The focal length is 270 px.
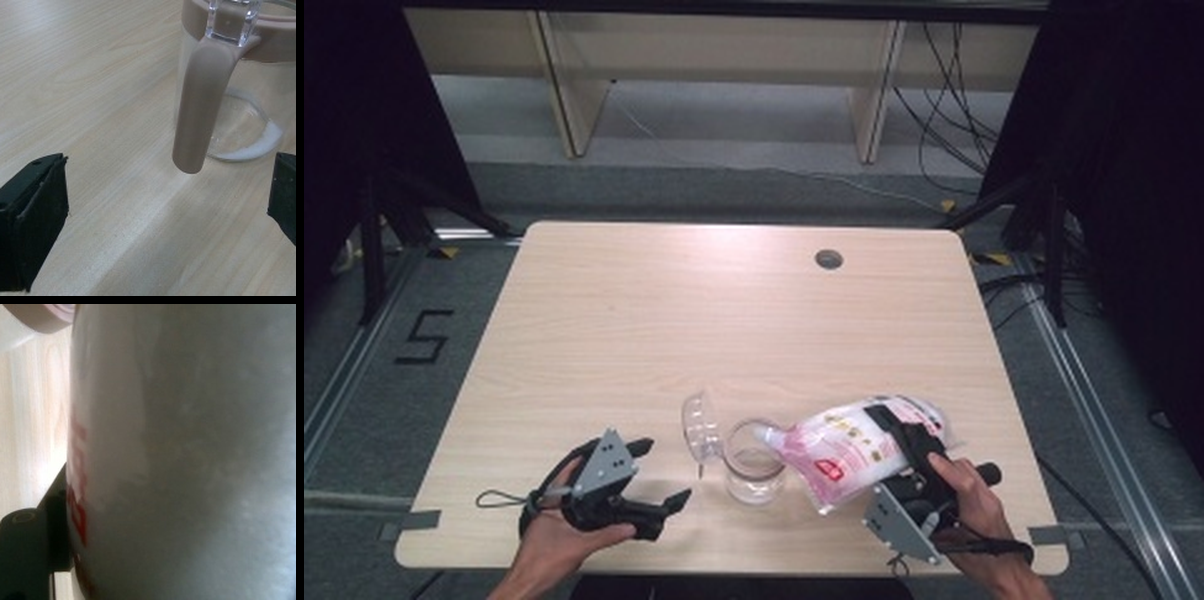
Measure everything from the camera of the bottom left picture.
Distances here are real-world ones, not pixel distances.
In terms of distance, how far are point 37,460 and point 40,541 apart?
169mm

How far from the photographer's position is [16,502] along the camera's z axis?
0.193m

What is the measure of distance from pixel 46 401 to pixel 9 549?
0.212m

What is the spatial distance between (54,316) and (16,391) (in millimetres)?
116

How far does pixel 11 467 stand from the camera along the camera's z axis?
196mm

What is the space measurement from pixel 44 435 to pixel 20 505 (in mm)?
71

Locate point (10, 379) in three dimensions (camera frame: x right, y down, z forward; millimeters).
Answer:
(-113, -59, 213)

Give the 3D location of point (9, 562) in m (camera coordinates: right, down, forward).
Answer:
(-0.032, 0.026, 0.060)

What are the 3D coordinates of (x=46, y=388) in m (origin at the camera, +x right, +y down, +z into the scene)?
(-0.100, -0.062, 0.258)

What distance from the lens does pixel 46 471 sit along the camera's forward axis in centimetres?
23.2

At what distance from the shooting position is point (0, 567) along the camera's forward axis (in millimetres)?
59

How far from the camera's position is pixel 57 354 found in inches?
11.34

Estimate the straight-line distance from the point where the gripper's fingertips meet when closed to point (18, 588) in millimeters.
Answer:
69

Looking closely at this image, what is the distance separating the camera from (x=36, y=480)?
21.7cm

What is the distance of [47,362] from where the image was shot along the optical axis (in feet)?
0.880

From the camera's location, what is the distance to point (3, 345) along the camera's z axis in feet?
0.590

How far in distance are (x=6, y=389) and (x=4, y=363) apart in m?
0.022

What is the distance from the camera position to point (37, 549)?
6.6 cm
